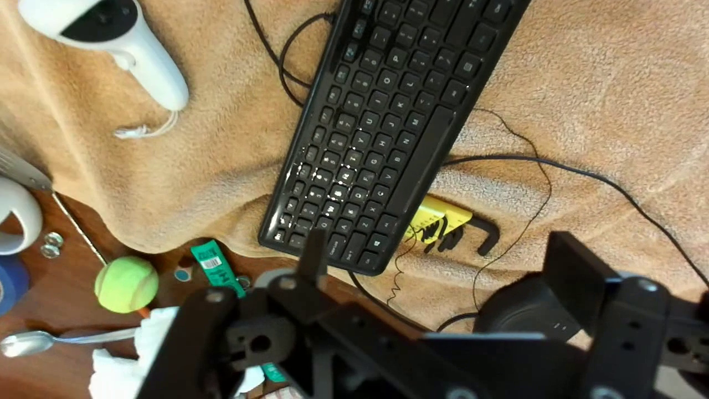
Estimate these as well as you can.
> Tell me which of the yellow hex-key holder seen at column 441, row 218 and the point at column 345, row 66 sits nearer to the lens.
point at column 345, row 66
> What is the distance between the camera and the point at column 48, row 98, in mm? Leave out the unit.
384
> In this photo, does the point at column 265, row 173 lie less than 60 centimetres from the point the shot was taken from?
Yep
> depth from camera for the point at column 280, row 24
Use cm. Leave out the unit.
34.4
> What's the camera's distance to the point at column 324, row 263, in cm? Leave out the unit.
14.4
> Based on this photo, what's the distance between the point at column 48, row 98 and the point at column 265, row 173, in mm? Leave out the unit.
212
